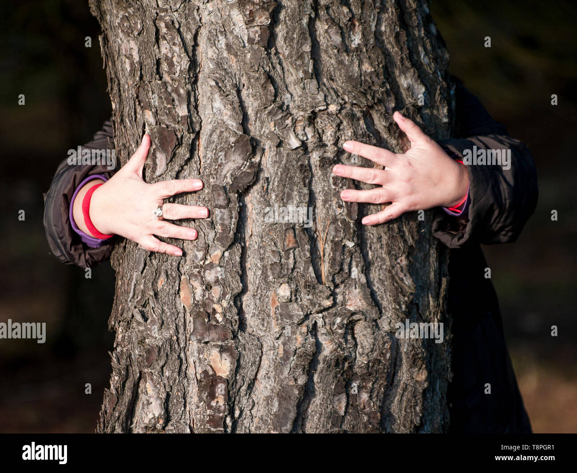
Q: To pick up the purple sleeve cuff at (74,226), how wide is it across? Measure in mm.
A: approximately 66 millimeters
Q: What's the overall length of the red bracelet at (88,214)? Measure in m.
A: approximately 0.07 meters
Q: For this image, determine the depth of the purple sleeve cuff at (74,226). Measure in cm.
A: approximately 96 centimeters
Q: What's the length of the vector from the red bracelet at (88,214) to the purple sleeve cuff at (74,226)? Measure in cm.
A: approximately 4 centimeters
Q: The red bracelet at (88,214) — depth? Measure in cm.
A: approximately 94 centimeters
